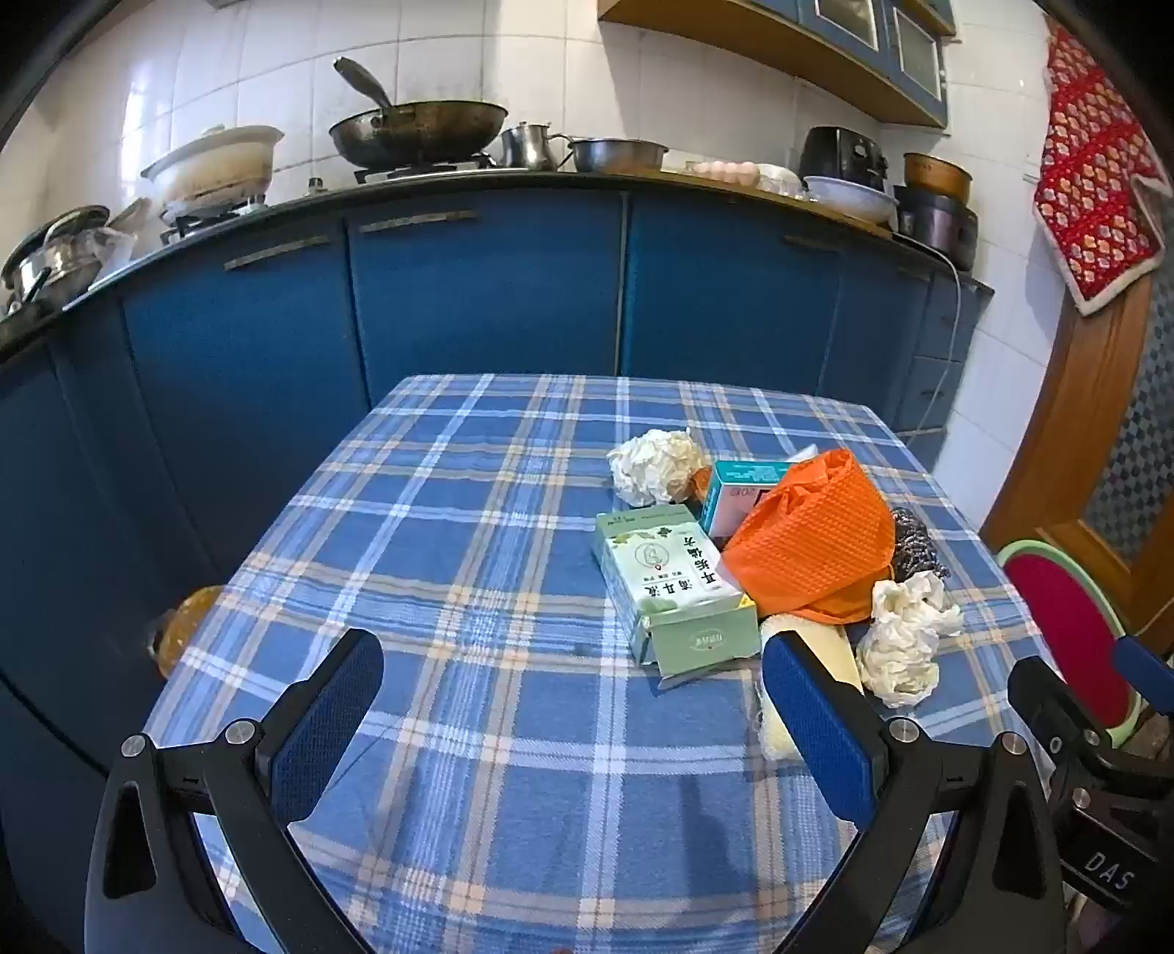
Q1. To grasp the green medicine box @ column 687, row 617, what opening width is needed, in cm? Round it. Number only.
A1. 6

Q2. Give me the range from the camera to the green medicine box @ column 687, row 617. I need it in cm. Round it. Number only.
A2. 20

